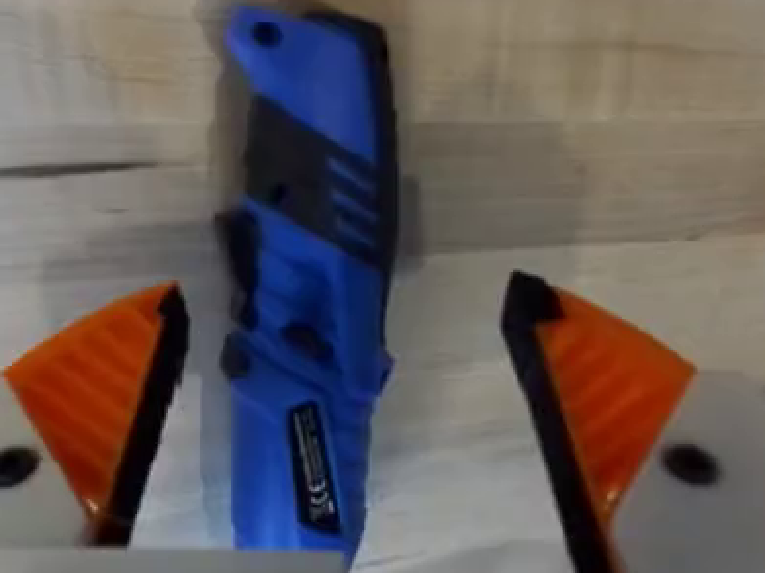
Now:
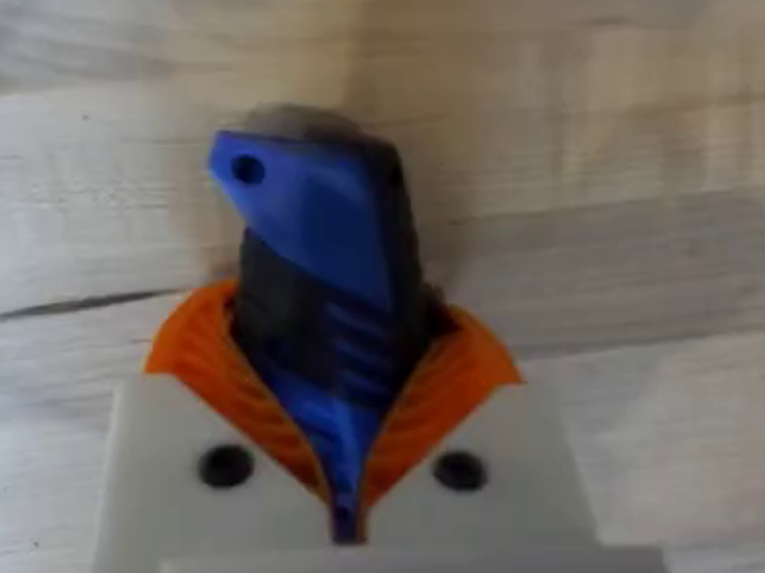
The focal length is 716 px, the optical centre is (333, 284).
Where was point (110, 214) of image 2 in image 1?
[101, 82]
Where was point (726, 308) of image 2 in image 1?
[601, 222]
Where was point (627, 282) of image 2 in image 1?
[532, 193]
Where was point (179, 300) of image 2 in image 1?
[160, 173]
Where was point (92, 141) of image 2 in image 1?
[92, 8]
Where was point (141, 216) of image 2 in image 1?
[131, 88]
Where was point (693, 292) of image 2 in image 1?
[579, 206]
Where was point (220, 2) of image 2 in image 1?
out of view
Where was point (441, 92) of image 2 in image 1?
[408, 8]
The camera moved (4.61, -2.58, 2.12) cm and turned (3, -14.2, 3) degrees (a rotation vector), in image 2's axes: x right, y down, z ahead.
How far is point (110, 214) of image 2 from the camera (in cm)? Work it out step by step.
Same point in image 1: (101, 82)
Lens distortion: small
Corrected for the turn = (101, 82) rotated by (-3, 14.2, -3) degrees = (279, 138)
Shift in x = 279 - 110 = 169 px
Pixels from centre = 279 - 333 = -54 px
Depth = (focal length · move right - pixels from centre · move ahead) / shift = (716 · 4.61 - (-54) · 2.12) / 169 = (3300.76 - (-114.48)) / 169 = 3415.24 / 169 = 20.2 cm
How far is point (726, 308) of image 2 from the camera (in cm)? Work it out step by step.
Same point in image 1: (601, 222)
Lens distortion: small
Corrected for the turn = (601, 222) rotated by (-3, 14.2, -3) degrees = (824, 233)
Shift in x = 824 - 726 = 98 px
Pixels from centre = 824 - 333 = 491 px
Depth = (focal length · move right - pixels from centre · move ahead) / shift = (716 · 4.61 - 491 · 2.12) / 98 = (3300.76 - 1040.92) / 98 = 2259.84 / 98 = 23.1 cm
